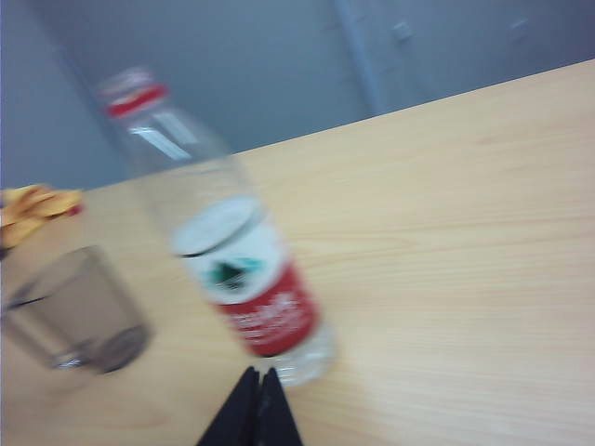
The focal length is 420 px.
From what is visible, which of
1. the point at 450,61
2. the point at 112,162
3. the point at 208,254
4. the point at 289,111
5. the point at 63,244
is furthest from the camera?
the point at 112,162

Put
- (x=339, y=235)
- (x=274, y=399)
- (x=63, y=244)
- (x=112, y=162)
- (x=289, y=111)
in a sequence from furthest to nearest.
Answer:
(x=112, y=162), (x=289, y=111), (x=63, y=244), (x=339, y=235), (x=274, y=399)

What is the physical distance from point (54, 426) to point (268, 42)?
71.08 inches

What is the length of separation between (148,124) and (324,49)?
1.749 m

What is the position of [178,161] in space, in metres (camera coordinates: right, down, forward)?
(-0.068, -0.033, 0.232)

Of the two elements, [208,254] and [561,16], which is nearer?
[208,254]

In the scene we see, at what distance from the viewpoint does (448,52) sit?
1.666 metres

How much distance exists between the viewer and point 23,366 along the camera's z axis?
49.4 cm

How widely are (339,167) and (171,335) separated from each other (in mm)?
322

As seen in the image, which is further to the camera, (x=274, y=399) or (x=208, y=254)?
(x=208, y=254)

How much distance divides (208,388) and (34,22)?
2.455 metres

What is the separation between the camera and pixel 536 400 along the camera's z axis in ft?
0.757

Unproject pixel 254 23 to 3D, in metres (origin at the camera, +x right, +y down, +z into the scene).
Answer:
(-0.213, -0.868, 1.862)

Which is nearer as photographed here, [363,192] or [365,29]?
[363,192]

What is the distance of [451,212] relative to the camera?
406 millimetres

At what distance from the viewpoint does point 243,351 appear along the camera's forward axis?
0.361 meters

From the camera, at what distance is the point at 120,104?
0.227m

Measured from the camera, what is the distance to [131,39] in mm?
2098

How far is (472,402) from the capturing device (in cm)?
24.4

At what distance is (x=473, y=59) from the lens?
1.645m

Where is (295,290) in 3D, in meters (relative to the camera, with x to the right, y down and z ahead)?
(-0.005, 0.045, 0.278)

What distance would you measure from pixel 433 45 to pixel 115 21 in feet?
4.941

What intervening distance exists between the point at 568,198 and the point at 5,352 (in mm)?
663
